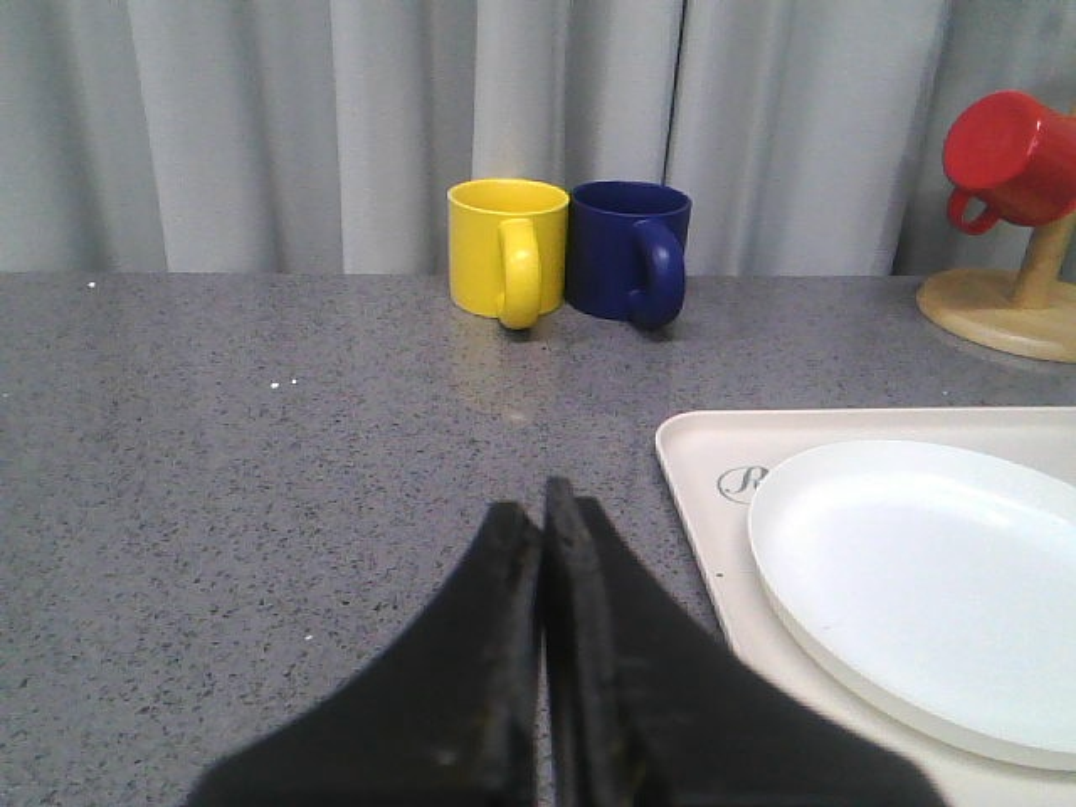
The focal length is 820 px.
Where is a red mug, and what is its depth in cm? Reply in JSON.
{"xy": [1011, 147], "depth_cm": 51.2}
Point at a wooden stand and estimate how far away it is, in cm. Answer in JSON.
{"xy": [1014, 311], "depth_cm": 61.3}
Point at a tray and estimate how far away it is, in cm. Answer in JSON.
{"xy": [715, 454], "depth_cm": 44.8}
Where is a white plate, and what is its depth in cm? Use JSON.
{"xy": [917, 562], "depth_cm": 37.4}
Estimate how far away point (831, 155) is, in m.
0.65
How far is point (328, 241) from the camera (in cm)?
68.1
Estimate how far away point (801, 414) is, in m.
0.47
